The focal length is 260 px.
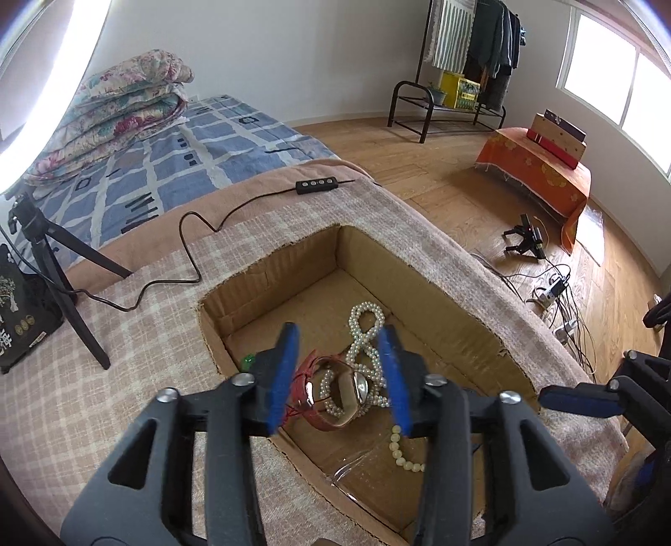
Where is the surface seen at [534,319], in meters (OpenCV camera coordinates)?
(0.270, 0.074, 0.272)

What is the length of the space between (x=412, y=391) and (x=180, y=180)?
21.92 inches

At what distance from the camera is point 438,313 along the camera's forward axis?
0.721 feet

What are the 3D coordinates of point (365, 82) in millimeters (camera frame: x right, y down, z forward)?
(206, -1315, 1525)

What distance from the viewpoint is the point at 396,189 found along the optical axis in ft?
3.486

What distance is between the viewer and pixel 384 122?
1732 millimetres

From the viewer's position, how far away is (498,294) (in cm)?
28.5

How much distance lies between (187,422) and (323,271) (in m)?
0.227

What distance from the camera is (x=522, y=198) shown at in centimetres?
122.5

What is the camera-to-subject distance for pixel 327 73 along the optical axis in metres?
1.333

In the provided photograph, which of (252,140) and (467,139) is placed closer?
(252,140)

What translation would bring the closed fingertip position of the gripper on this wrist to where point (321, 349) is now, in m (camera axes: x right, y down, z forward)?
(-0.014, 0.043, 0.099)

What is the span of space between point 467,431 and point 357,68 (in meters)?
1.947

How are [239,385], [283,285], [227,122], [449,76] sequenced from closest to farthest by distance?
[239,385]
[283,285]
[227,122]
[449,76]

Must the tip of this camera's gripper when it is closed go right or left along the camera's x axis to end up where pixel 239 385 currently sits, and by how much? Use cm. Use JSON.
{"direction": "left", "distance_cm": 3.2}

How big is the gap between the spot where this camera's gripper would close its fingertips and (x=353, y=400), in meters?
0.087

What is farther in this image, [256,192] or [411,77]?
[411,77]

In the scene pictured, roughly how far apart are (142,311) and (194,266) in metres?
0.087

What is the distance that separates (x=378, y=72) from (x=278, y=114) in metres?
0.845

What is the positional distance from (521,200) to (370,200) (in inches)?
52.65

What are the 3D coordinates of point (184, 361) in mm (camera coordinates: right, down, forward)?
(-149, 94, 208)

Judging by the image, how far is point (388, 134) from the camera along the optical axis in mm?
1548

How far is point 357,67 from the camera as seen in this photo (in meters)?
1.399

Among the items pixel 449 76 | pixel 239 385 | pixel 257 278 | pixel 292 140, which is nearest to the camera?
pixel 239 385

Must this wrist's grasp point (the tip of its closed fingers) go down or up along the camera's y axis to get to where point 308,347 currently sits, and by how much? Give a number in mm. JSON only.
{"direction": "down", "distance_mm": 41}

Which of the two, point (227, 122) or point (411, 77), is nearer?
point (227, 122)

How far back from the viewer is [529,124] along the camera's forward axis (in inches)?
73.23
